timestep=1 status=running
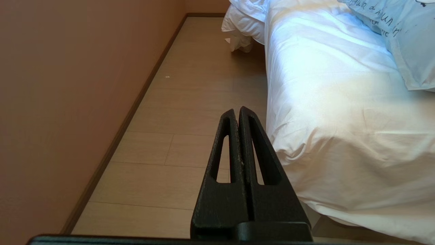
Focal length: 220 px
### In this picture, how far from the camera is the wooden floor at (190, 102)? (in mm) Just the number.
1351

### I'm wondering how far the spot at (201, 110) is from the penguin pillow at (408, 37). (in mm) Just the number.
997

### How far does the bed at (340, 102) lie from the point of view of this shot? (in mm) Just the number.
427

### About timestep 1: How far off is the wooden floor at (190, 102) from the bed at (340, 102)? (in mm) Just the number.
1014

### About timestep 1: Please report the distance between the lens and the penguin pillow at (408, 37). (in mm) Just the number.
429

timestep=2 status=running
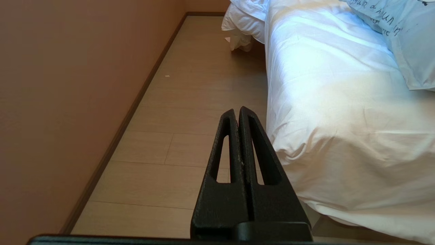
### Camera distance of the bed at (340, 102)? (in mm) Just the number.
424

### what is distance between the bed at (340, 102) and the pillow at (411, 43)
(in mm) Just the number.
166

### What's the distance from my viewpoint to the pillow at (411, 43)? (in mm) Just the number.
409

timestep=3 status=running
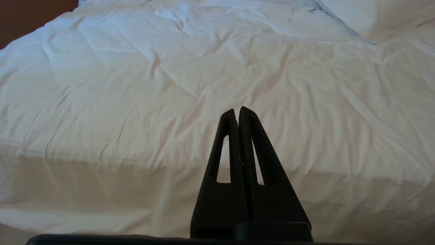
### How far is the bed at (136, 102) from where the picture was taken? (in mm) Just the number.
435

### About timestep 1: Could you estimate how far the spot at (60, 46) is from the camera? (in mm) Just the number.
727

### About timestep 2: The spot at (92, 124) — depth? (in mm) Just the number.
907

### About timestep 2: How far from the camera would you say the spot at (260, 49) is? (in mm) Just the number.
1805

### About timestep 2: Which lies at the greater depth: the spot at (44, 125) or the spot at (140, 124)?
spot at (140, 124)

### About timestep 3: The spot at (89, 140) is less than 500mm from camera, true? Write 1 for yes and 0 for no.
1

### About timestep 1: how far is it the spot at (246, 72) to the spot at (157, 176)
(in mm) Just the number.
993

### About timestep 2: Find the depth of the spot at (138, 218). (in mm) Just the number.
840

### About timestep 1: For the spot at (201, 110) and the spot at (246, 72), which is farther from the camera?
spot at (246, 72)

